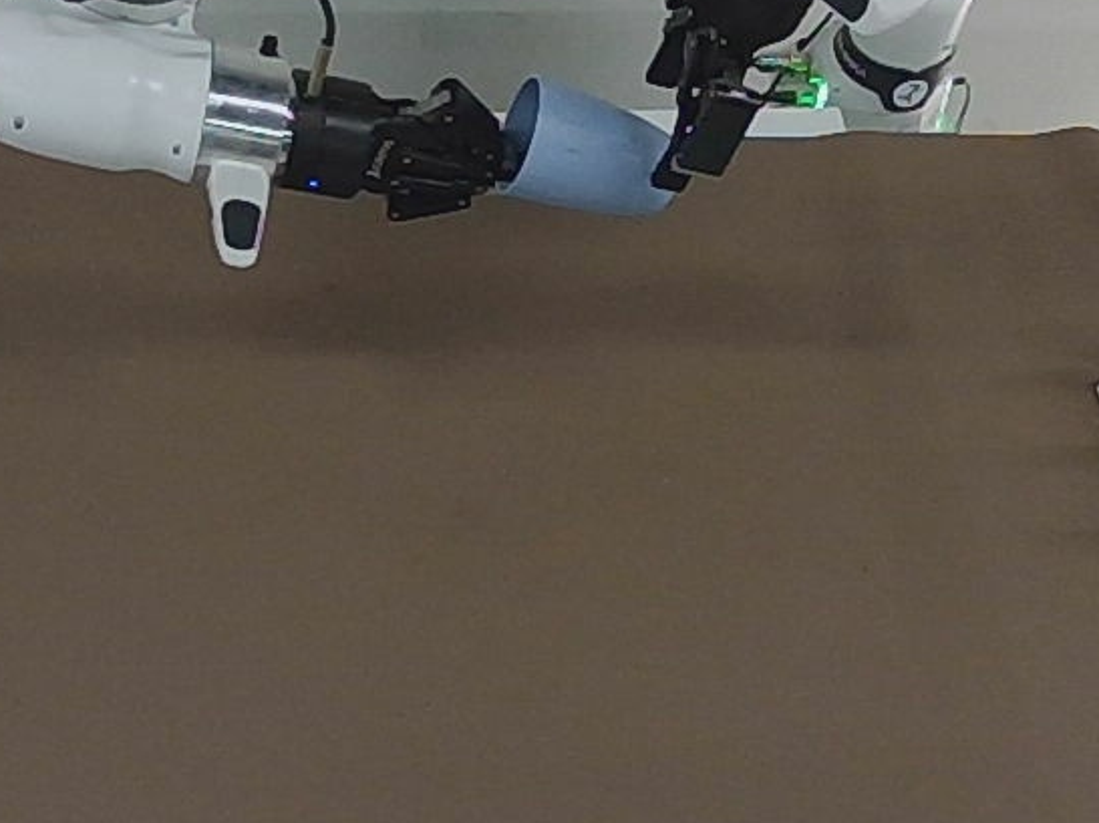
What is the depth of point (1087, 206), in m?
1.190
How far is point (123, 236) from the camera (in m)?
1.152
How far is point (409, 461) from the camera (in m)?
1.018
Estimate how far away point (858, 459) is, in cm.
102.7
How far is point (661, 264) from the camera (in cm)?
114.4
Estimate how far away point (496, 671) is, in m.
0.915
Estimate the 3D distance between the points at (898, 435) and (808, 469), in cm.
8.9
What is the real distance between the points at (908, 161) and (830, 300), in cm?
20.0
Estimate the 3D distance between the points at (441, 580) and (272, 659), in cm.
14.0
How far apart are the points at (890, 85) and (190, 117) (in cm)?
85.3
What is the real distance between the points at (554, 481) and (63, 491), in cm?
39.6
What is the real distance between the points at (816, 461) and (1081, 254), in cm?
36.2
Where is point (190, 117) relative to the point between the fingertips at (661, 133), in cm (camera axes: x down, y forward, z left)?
0.9, -9.2, 28.4
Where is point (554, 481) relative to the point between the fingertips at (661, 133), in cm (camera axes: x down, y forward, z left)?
24.5, 20.7, 5.8
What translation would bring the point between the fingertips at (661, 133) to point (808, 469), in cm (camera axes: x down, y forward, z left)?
23.5, 21.5, -15.1
